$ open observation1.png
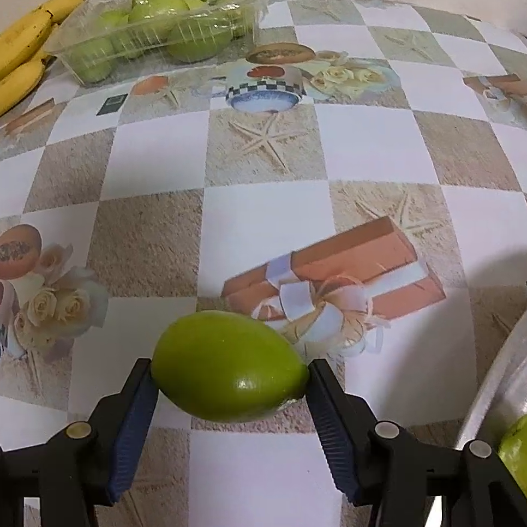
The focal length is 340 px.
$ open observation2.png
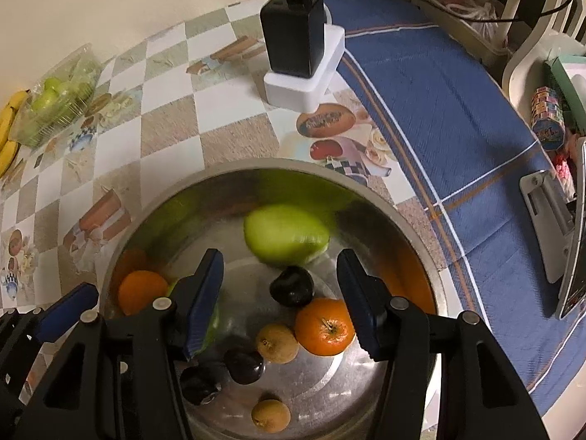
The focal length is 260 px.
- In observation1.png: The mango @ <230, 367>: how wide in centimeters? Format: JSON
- {"answer_cm": 3.6}
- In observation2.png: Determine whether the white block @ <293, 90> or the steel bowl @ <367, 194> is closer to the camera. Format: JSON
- {"answer": "steel bowl"}
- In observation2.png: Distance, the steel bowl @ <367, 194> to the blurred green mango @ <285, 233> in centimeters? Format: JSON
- {"answer_cm": 5.5}
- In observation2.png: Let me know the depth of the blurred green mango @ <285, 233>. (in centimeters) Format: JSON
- {"answer_cm": 14.8}
